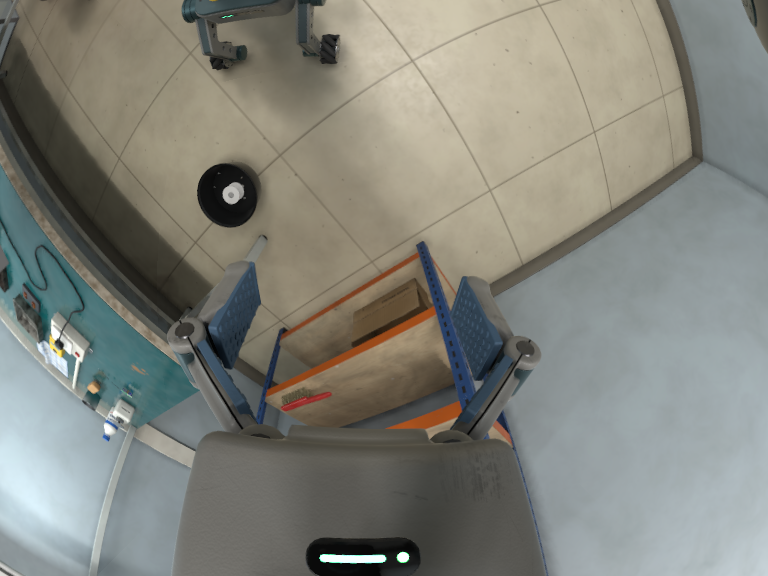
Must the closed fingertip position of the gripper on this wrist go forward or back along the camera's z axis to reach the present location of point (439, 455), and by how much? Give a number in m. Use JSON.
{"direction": "back", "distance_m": 0.085}

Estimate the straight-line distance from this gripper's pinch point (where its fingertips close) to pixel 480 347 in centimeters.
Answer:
6.2

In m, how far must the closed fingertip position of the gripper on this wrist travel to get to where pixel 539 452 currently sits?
0.956

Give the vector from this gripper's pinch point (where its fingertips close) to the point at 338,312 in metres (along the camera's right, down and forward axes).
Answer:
(-0.196, 0.112, 1.175)

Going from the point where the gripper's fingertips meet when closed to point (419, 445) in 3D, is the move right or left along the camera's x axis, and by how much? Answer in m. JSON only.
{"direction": "right", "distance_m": 0.020}

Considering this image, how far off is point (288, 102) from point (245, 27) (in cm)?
36.6

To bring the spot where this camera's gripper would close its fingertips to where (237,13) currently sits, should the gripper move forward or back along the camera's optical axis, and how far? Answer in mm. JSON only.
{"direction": "forward", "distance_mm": 265}

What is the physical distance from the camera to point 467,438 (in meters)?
0.067

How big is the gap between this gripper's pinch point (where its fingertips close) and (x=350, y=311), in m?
1.188

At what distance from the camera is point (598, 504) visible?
0.499 metres

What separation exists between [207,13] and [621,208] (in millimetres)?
1819

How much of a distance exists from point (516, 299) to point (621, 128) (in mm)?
1009

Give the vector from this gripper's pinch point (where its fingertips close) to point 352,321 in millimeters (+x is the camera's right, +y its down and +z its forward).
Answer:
(-136, 157, 1213)

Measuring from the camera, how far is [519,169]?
1.037 meters

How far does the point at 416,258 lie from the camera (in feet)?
3.816

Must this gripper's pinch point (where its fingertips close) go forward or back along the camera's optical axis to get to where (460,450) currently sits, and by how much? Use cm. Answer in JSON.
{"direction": "back", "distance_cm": 8.3}

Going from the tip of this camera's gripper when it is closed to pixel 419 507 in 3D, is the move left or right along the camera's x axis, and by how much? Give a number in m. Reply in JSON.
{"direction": "right", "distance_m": 0.019}

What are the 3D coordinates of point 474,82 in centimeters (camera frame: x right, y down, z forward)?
(32.9, -74.7, 83.1)

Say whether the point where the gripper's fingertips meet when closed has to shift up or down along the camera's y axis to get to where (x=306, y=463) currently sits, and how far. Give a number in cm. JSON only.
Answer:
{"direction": "down", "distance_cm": 3.3}

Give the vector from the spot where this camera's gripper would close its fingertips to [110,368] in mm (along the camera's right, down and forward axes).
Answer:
(-790, 236, 418)
